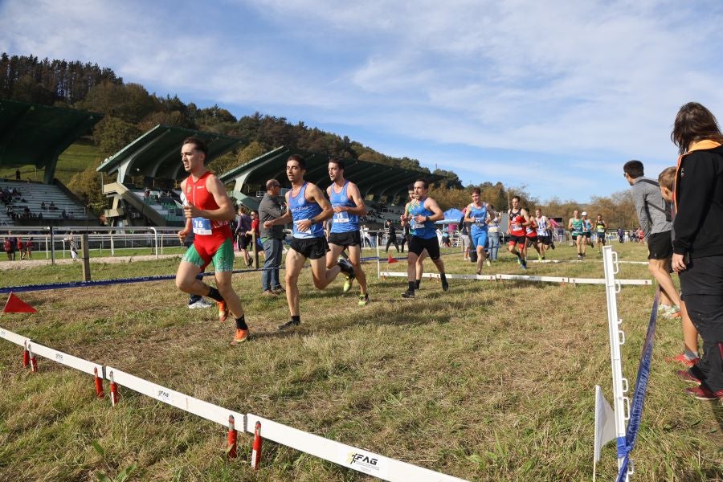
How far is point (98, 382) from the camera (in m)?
3.051
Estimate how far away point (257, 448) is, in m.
2.152
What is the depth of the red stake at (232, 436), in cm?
223.6
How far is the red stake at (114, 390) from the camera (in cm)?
289.8
